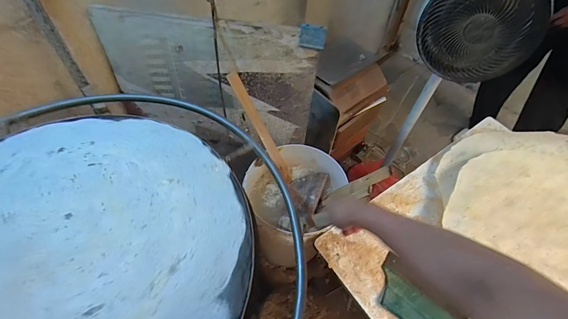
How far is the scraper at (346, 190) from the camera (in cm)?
80.8
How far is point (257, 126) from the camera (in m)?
0.829
